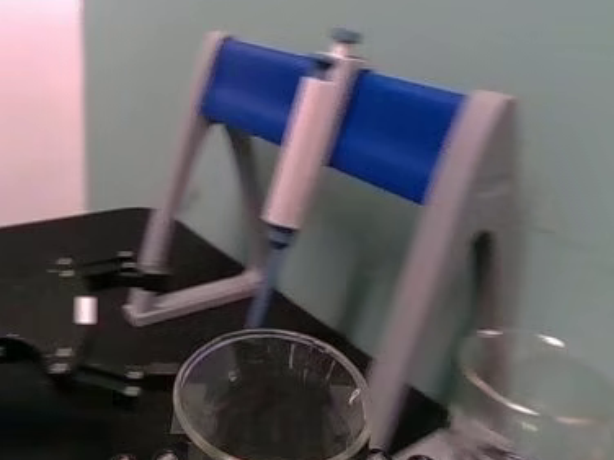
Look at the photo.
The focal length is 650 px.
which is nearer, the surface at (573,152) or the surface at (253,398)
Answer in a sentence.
Of the surface at (573,152) and the surface at (253,398), the lower depth value goes to the surface at (253,398).
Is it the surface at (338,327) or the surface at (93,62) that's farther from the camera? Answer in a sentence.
Between the surface at (338,327) and the surface at (93,62), the greater distance from the camera belongs to the surface at (93,62).
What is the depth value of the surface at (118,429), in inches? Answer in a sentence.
The distance between the lens and the surface at (118,429) is 18.6 inches.
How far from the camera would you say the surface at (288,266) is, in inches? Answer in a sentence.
Relative to the camera, the surface at (288,266) sits at a depth of 27.2 inches.
